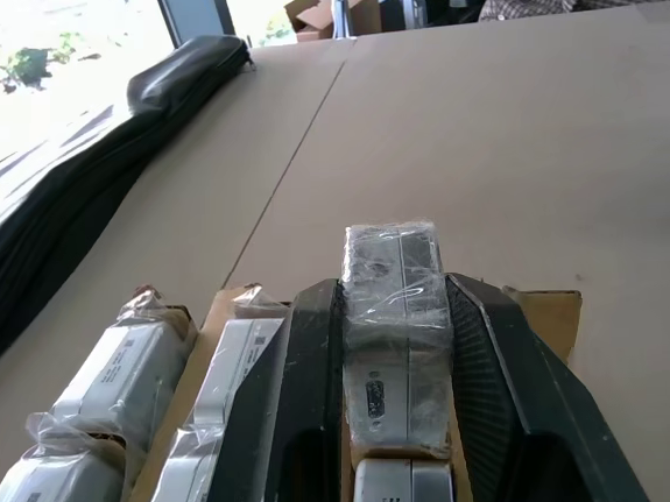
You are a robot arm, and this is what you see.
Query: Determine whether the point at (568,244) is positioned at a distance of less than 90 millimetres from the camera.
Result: No
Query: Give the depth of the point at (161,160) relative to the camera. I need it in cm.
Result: 37.4
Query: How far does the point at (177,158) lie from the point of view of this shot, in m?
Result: 0.370
